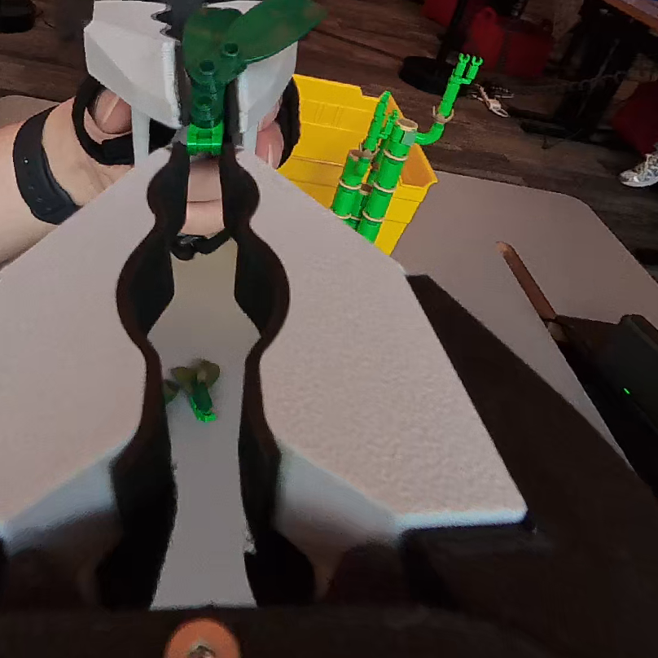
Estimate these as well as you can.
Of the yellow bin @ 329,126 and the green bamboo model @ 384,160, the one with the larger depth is the yellow bin.
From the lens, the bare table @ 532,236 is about 80.5 centimetres away.
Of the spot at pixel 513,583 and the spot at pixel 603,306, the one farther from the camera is the spot at pixel 603,306.
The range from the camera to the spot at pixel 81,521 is 6.9 centimetres.
